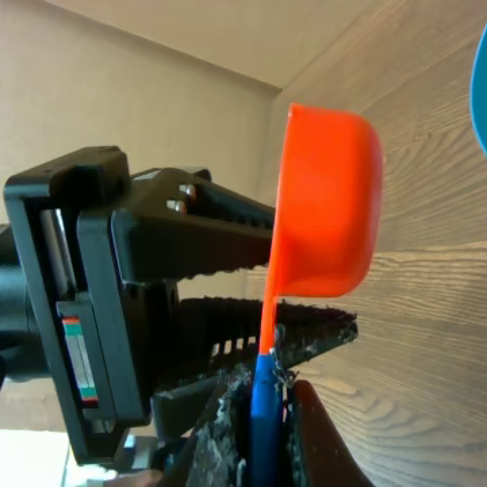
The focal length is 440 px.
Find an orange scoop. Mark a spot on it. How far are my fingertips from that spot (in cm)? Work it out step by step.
Where the fingertips would meet: at (278, 402), depth ≈ 9.5 cm
Orange scoop: at (329, 191), depth ≈ 10.8 cm
Ahead = object depth - fingertip depth = 10.8 - 9.5 = 1.3 cm
Right of the fingertips ≈ 1.2 cm
Down from the fingertips ≈ -4.7 cm
Distance = √(ahead² + right² + down²) = √(1.3² + 1.2² + (-4.7)²) = 5.0 cm
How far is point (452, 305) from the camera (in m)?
0.404
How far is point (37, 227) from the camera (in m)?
0.122
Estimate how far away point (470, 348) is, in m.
0.378
